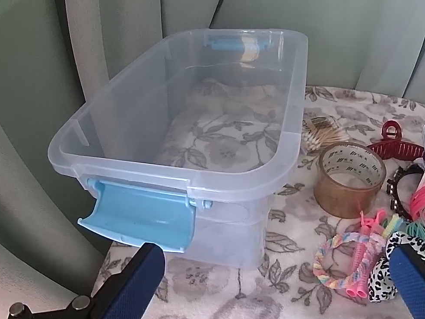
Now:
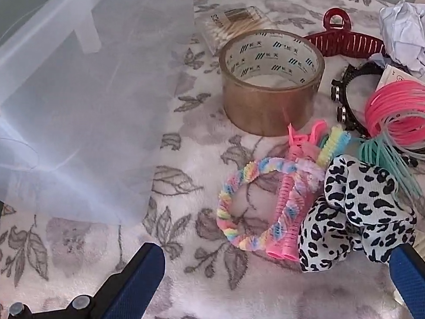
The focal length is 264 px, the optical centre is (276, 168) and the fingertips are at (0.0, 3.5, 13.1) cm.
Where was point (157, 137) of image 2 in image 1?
[267, 212]
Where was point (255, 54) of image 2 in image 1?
[337, 158]
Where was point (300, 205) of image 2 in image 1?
[370, 260]
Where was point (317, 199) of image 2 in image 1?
[380, 257]
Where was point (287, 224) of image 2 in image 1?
[362, 272]
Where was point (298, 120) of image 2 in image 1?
[366, 209]
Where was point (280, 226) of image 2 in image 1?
[358, 273]
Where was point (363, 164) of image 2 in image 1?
[409, 235]
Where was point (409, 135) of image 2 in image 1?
out of view
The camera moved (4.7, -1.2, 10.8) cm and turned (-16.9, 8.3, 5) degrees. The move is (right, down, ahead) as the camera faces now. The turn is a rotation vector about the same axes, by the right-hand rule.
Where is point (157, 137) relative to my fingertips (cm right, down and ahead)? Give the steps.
Match in image 1: (267, 212)
Lens distortion: too large to triangulate
Depth by eye ≈ 20.5 cm
Right of the camera ≈ -9.9 cm
Down from the camera ≈ -2.5 cm
Offset = (right, down, depth) − fingertips = (-9.9, -2.5, 20.5) − (0.0, 3.5, 13.1) = (-9.9, -6.0, 7.4) cm
Between the fingers? no
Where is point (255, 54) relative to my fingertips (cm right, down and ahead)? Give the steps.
Match in image 1: (337, 158)
Lens distortion: too large to triangulate
Depth by eye ≈ 23.7 cm
Right of the camera ≈ -1.9 cm
Down from the camera ≈ -10.9 cm
Offset = (right, down, depth) − fingertips = (-1.9, -10.9, 23.7) − (0.0, 3.5, 13.1) = (-1.9, -14.4, 10.6) cm
Between the fingers? no
